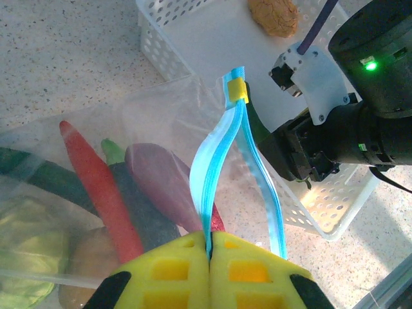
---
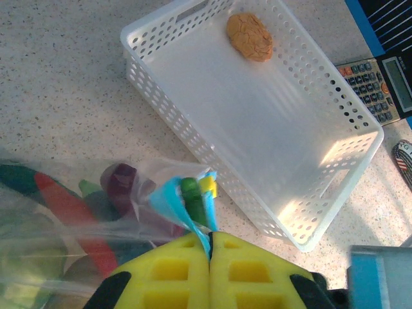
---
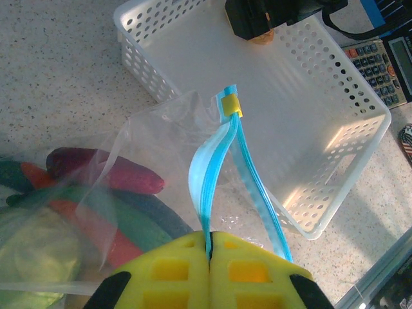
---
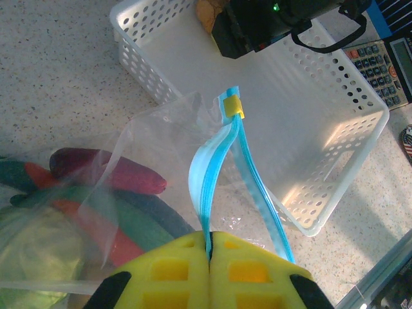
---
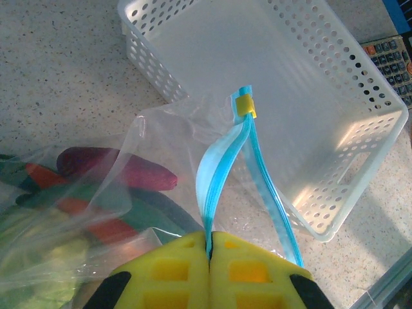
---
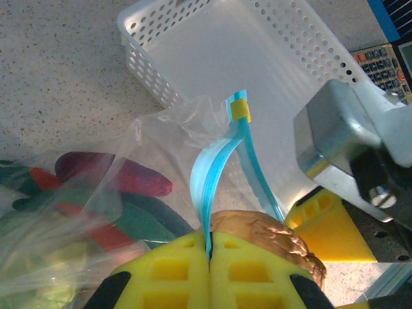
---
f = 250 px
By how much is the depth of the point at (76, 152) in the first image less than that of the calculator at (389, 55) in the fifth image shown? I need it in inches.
8.1

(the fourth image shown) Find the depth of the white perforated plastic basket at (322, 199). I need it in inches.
12.9

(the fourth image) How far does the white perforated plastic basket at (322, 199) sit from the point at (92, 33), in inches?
14.7

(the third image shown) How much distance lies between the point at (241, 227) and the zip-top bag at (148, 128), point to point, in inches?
7.3

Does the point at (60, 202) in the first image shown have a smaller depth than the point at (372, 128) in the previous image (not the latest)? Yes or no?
yes

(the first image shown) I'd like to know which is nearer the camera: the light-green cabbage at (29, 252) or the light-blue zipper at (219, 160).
light-blue zipper

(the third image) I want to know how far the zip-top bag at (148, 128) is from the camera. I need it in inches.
12.8

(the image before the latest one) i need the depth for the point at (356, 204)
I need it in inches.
16.1

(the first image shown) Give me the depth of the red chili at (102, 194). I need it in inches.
9.6

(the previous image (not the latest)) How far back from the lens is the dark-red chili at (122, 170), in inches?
10.6

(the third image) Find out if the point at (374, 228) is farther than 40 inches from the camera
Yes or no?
no

